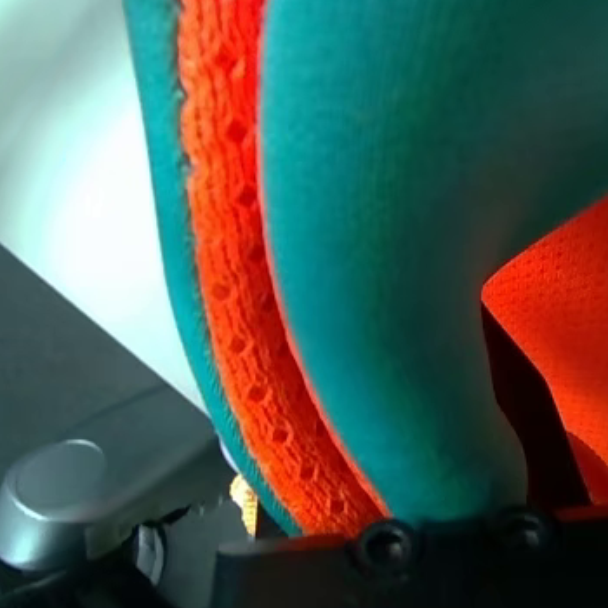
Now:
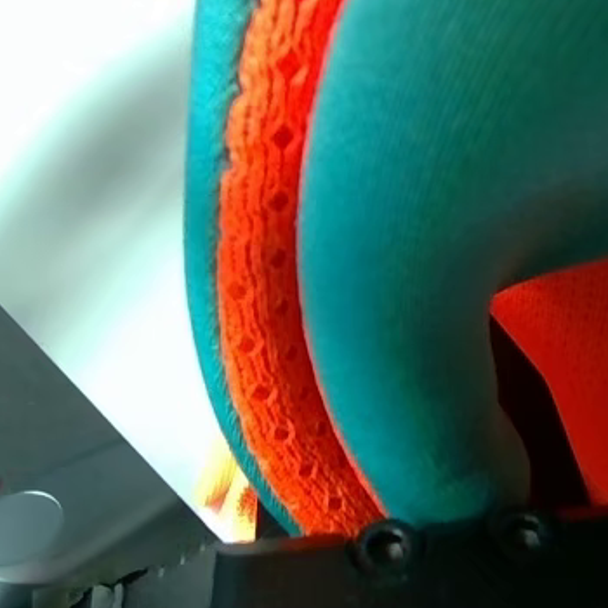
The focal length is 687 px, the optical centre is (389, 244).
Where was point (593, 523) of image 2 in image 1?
on the gripper
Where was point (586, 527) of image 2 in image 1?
on the gripper
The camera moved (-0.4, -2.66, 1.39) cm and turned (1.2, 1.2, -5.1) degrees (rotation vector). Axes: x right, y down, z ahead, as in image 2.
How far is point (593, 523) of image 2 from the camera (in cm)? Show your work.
In image 1: it moves with the camera, so can't triangulate
Depth ≈ 6.9 cm
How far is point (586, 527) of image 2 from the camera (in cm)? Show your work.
In image 1: it moves with the camera, so can't triangulate
Depth ≈ 6.9 cm
